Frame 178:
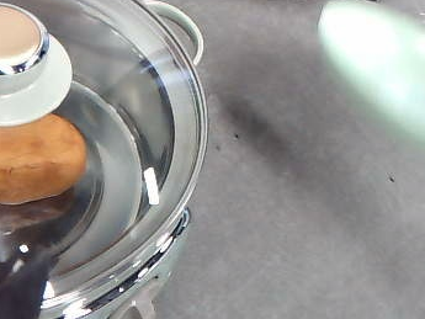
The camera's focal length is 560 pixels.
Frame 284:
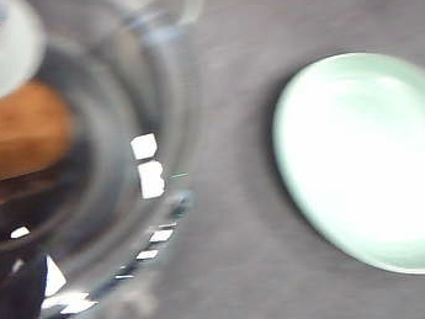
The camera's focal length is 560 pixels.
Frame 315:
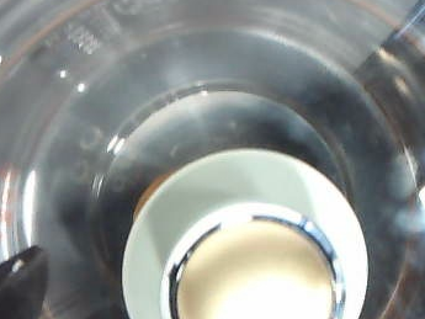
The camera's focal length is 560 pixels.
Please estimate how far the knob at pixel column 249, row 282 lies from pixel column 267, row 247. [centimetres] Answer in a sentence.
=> It comes to 1.0 centimetres.
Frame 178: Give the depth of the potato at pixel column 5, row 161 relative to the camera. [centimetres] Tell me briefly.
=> 35.8 centimetres.
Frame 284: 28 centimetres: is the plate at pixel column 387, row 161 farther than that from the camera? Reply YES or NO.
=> YES
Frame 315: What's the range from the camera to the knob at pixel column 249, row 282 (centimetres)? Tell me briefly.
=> About 13.7 centimetres.
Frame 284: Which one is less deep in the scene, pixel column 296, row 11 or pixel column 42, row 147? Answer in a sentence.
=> Pixel column 42, row 147 is nearer the lens.
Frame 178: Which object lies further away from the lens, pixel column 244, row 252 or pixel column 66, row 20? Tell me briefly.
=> Pixel column 244, row 252.
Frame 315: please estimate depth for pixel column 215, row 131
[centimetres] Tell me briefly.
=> Close to 29.2 centimetres.
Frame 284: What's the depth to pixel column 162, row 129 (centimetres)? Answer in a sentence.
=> Its depth is about 31.6 centimetres.
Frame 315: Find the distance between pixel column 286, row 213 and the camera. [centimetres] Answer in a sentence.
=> The camera is 14.1 centimetres from pixel column 286, row 213.
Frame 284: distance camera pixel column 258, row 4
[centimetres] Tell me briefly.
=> Maybe 53.6 centimetres.
